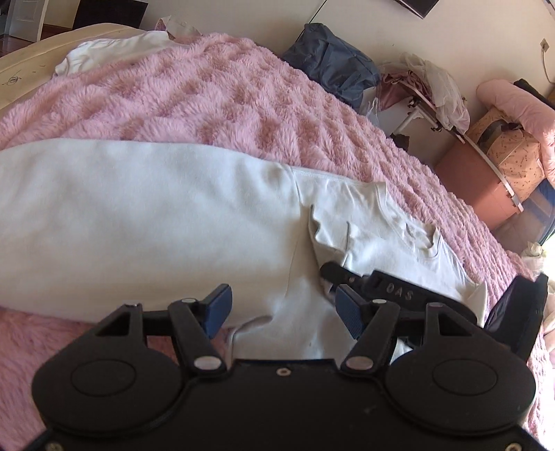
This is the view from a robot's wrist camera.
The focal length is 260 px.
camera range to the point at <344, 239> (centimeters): 30
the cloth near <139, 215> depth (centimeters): 19
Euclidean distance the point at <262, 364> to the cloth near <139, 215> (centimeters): 18
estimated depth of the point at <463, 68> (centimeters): 116
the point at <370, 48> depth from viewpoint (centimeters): 124
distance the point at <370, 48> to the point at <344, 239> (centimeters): 151
